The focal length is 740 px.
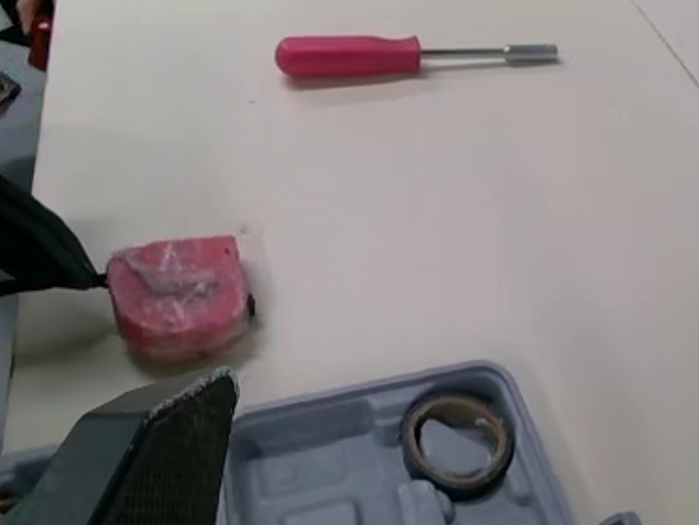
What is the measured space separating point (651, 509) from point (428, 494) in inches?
3.38

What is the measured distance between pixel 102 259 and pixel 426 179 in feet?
0.550

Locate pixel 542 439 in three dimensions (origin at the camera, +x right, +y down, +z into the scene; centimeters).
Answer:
(7.7, 7.1, 28.5)

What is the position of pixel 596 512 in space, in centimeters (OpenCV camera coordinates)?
(9.3, 9.4, 26.2)

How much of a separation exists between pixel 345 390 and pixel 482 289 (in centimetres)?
9.3

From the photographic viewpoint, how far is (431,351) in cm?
31.9

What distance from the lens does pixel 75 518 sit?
63mm

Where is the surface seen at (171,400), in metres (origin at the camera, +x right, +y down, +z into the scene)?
(-0.020, 0.015, 0.083)

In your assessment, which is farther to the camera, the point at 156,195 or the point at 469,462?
the point at 156,195

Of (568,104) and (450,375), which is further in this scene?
(568,104)

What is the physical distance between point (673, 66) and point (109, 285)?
363 millimetres

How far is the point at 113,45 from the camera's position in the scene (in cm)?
49.6

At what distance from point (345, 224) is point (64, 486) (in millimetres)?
314

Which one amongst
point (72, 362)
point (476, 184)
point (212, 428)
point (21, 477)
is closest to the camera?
point (212, 428)

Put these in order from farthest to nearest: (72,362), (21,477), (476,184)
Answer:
1. (476,184)
2. (72,362)
3. (21,477)

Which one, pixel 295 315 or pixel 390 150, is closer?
pixel 295 315

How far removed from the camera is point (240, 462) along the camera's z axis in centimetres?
27.8

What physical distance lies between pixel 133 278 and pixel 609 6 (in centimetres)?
37.7

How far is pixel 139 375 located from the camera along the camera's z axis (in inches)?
12.67

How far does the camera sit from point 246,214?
385 mm

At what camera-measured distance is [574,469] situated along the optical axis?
0.902 ft

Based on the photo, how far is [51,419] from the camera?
30.9 cm

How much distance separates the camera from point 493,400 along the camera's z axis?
0.290 metres
